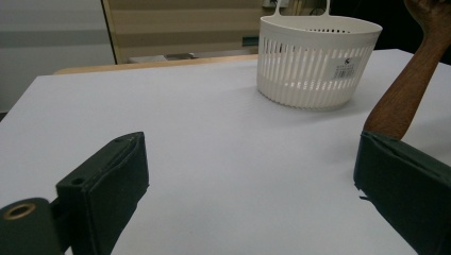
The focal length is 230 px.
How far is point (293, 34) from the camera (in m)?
0.265
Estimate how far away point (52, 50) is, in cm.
116.9
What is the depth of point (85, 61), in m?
1.254
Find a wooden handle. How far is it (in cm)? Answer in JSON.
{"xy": [388, 120], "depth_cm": 19.5}
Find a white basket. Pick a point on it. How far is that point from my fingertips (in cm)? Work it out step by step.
Where the fingertips would meet: pixel (245, 142), depth ≈ 11.4 cm
White basket: pixel (315, 48), depth ≈ 26.4 cm
Forward = object depth - fingertip depth = 26.4 - 11.4 = 15.0 cm
Right of the fingertips ≈ 9.3 cm
Down from the fingertips ≈ -9.9 cm
Total distance = sqrt(forward^2 + right^2 + down^2) = sqrt(15.0^2 + 9.3^2 + (-9.9)^2) = 20.2 cm
